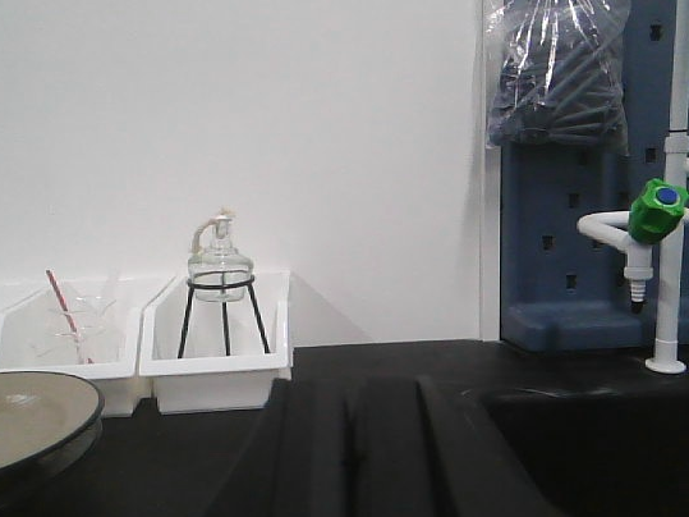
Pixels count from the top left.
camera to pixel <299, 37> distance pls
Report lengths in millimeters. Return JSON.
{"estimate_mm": 822}

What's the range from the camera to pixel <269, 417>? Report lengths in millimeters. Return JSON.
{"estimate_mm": 104}

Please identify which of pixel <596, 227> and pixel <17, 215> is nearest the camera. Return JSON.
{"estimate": "pixel <596, 227>"}

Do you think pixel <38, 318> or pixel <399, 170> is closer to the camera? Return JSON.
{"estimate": "pixel <38, 318>"}

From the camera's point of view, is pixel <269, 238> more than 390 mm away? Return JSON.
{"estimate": true}

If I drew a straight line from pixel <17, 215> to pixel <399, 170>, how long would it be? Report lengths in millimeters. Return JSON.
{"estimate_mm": 508}

